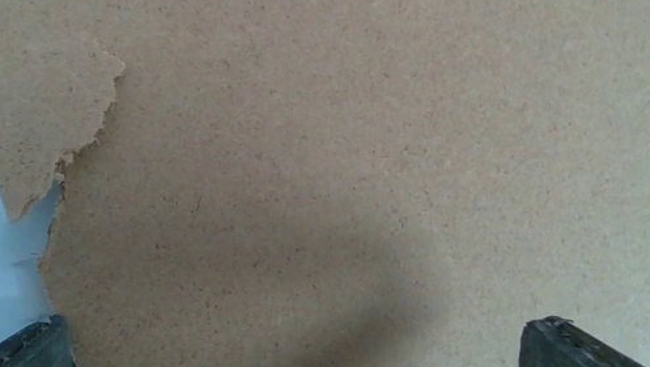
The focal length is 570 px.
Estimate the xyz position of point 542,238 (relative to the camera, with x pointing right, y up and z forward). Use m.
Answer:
(0.050, -0.012, 0.135)

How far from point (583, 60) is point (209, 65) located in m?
0.095

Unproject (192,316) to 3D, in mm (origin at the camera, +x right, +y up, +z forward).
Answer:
(-25, -25, 106)

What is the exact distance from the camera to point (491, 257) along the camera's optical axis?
130 millimetres

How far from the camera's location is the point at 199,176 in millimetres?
110

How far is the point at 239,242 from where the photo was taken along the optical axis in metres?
0.111

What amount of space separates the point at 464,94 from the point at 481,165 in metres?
0.017

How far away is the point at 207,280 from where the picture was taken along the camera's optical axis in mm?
108

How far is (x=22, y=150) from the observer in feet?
0.317

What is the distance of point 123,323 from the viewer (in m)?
0.102

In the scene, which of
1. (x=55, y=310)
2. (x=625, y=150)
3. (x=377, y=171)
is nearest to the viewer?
(x=55, y=310)

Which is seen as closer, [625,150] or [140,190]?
[140,190]

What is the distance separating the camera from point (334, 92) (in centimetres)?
12.2

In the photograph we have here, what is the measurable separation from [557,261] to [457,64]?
51 mm

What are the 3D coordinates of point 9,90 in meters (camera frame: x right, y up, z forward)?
(-0.057, 0.017, 0.097)

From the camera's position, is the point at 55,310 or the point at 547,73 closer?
the point at 55,310

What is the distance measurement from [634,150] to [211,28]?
0.109m

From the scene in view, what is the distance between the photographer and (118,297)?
0.334 feet

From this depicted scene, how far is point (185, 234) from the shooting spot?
0.353ft

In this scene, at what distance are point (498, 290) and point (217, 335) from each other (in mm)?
63

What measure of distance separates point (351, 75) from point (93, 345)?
75mm

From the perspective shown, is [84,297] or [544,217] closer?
[84,297]

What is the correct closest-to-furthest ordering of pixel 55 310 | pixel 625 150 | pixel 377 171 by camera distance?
pixel 55 310
pixel 377 171
pixel 625 150
